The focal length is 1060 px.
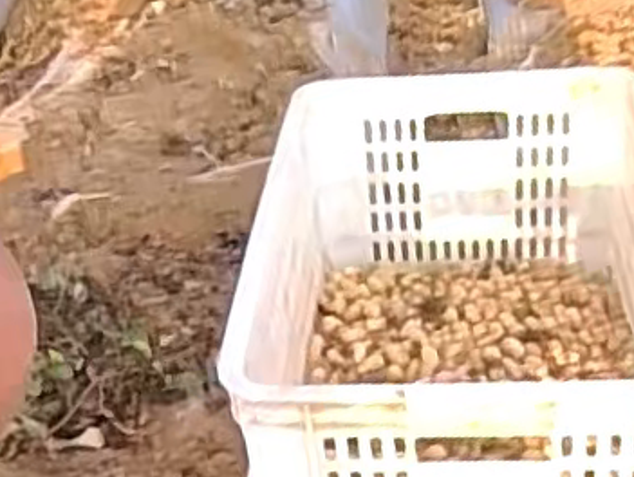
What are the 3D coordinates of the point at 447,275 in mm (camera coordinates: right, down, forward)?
(149, 43, 1210)

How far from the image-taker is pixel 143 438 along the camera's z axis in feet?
3.278

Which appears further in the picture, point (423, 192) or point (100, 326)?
point (423, 192)

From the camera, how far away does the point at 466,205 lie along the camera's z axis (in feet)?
3.997

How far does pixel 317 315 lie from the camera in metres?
1.124

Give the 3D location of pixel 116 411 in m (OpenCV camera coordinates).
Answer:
(-0.191, 0.165, 1.012)

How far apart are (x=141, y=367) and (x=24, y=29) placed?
1676mm

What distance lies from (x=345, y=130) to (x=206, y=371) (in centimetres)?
30.7

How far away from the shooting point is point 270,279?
874 millimetres

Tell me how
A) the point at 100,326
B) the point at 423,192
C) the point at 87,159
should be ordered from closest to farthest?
the point at 100,326 → the point at 423,192 → the point at 87,159

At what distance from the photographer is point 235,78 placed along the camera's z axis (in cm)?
183.9

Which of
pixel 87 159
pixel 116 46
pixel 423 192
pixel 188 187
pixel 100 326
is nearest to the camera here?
pixel 100 326

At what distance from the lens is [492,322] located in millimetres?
1095

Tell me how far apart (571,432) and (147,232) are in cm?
77.5

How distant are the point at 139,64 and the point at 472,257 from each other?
2.794 ft

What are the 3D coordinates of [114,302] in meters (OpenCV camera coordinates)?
(-0.222, 0.071, 1.168)

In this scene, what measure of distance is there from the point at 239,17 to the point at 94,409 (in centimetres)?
120.4

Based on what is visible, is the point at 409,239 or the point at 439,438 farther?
the point at 409,239

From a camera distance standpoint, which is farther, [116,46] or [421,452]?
[116,46]

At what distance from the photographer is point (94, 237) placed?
4.444ft

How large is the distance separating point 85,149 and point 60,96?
0.712ft

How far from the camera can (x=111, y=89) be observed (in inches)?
70.72

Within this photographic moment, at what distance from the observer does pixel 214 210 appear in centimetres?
138.6
